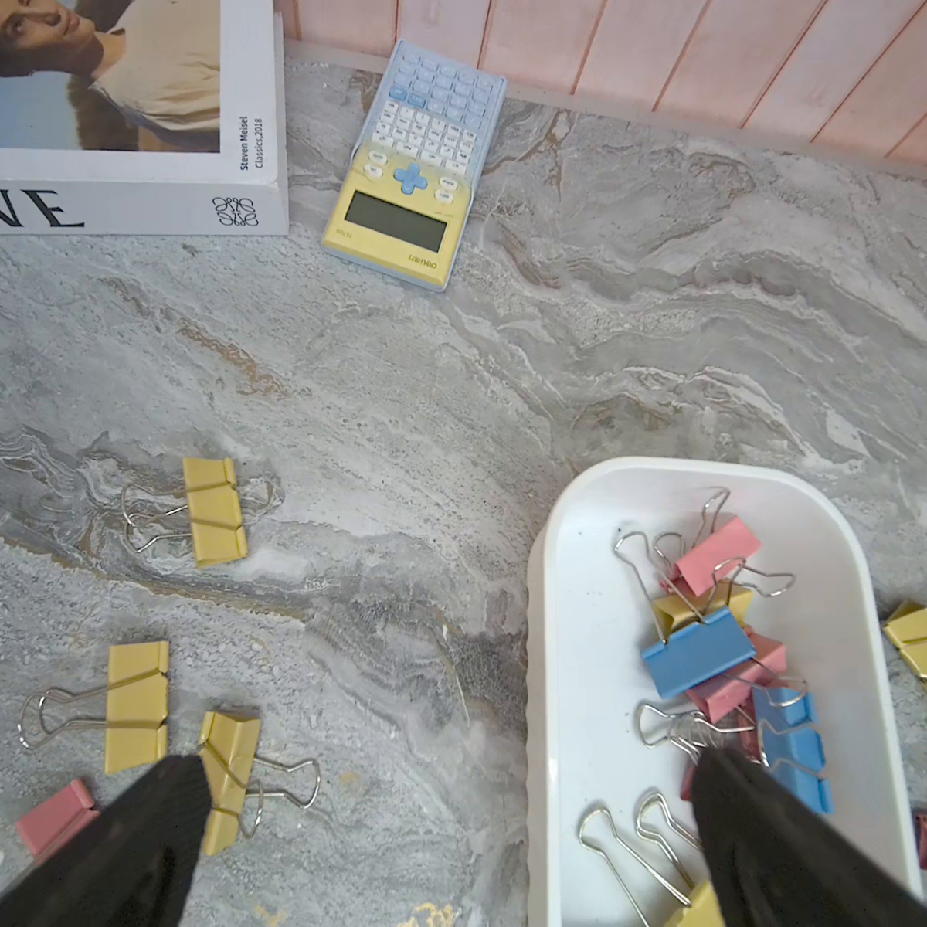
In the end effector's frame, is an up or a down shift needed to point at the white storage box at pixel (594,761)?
down
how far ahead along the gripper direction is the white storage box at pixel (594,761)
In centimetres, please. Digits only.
11.3
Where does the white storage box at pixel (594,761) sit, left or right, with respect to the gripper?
right
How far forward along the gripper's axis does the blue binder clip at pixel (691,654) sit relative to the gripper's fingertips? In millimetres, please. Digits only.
135
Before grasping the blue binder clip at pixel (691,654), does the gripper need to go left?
no
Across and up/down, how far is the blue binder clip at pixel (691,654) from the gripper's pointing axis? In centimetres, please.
12.3 right; 10.8 down
